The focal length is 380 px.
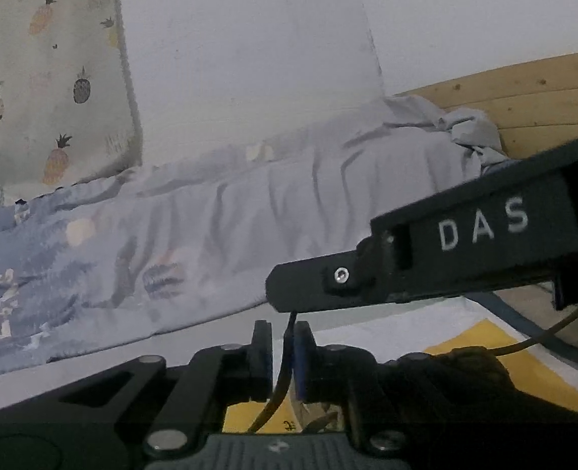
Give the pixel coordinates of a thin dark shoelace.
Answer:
[286, 370]

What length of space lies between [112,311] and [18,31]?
118.0cm

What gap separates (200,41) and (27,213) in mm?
871

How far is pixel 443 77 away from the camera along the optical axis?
4.048 ft

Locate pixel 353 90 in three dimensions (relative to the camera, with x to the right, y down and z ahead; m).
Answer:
(0.277, -0.615, 1.515)

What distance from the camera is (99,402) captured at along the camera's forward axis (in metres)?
0.072

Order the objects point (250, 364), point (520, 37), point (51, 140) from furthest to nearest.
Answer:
1. point (51, 140)
2. point (520, 37)
3. point (250, 364)

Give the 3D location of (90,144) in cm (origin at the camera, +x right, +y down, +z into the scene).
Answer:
(-68.6, -31.6, 115.3)

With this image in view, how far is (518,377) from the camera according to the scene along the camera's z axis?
0.265 m

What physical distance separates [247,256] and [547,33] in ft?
3.450

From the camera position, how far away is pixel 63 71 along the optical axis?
107.5 centimetres

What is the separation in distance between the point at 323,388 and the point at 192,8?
4.950ft

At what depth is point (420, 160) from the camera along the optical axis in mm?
907

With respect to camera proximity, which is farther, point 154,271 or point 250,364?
point 154,271

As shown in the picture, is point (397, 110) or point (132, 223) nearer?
point (132, 223)

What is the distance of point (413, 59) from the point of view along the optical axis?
1344 millimetres

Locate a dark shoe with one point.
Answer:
(452, 372)

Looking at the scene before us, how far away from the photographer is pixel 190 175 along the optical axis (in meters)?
1.072

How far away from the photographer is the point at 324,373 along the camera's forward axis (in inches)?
3.66
